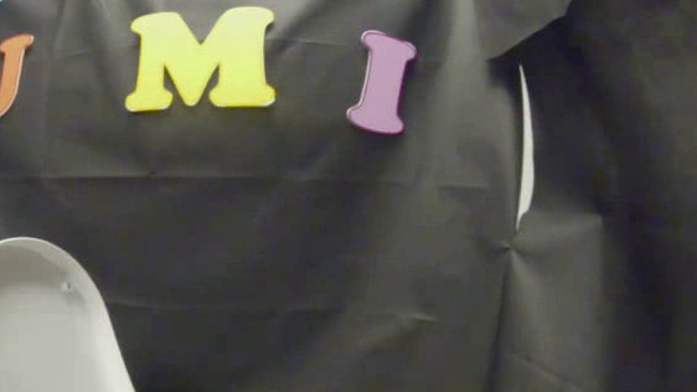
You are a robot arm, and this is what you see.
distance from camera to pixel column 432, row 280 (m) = 0.869
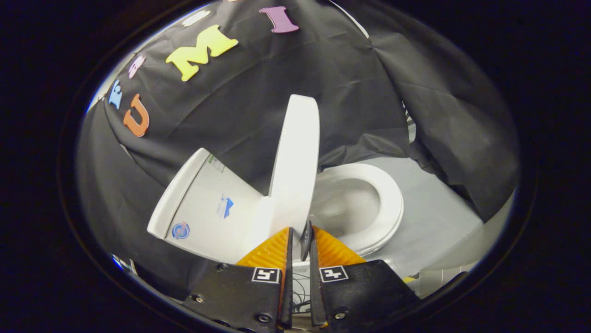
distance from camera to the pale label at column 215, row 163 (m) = 0.402
